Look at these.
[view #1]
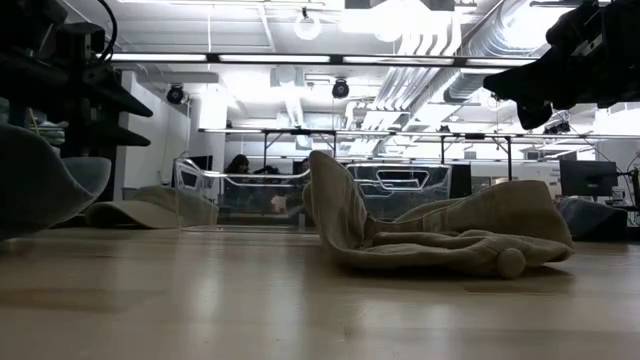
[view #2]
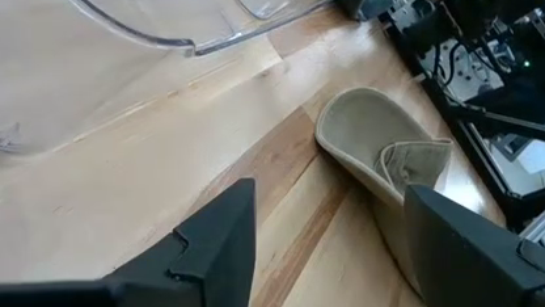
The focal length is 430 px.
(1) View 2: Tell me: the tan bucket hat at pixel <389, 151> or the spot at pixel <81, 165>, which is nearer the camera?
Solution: The spot at pixel <81, 165>
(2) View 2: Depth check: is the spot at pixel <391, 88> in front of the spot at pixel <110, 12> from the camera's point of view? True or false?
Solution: False
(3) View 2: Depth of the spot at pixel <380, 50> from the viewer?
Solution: 64.8 centimetres
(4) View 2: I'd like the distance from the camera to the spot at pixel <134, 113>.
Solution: 25.4 centimetres
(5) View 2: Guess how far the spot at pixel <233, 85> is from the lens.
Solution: 33.5 centimetres
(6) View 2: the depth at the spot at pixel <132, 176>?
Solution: 23.5 centimetres
